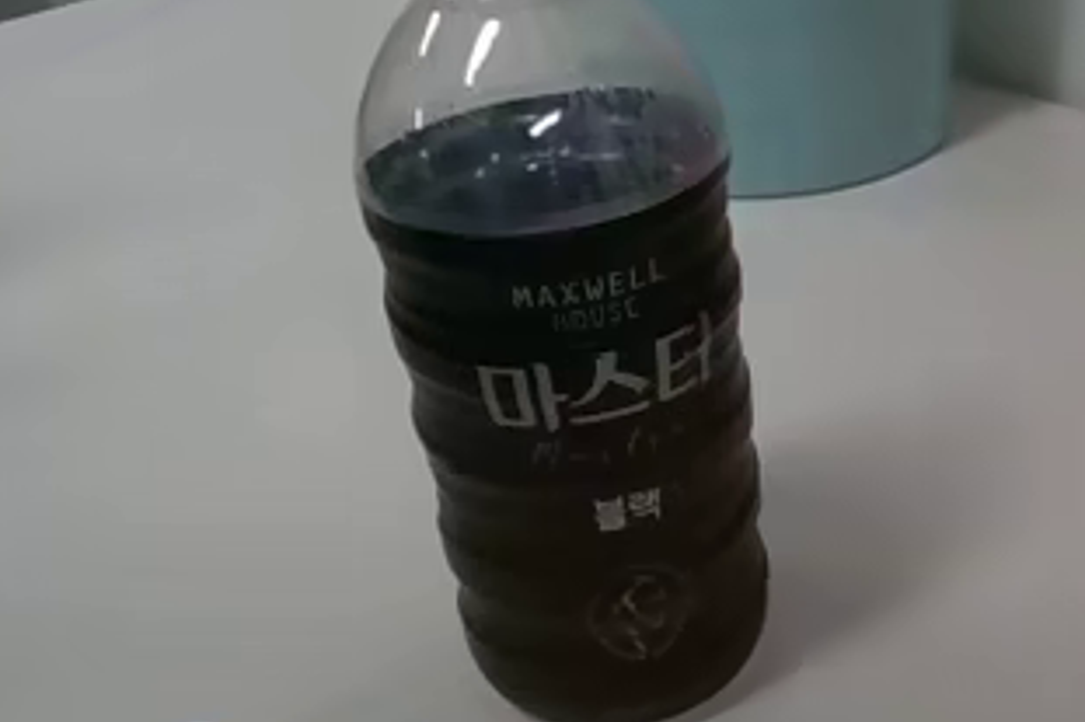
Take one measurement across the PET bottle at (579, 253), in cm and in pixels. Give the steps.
Physical size ≈ 6.4 cm
Edges: (384, 289), (731, 226)
Size in pixels = √((731 - 384)² + (289 - 226)²) = 353 px
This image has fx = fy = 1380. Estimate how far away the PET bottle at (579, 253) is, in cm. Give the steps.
Distance = focal length × physical size / size in pixels = 1380 × 6.4 / 353 = 25.0 cm
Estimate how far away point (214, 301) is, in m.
0.483
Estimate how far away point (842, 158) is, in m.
0.511
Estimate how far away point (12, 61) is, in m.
0.759
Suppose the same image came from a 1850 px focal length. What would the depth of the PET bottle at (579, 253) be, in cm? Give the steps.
Distance = focal length × physical size / size in pixels = 1850 × 6.4 / 353 = 33.5 cm
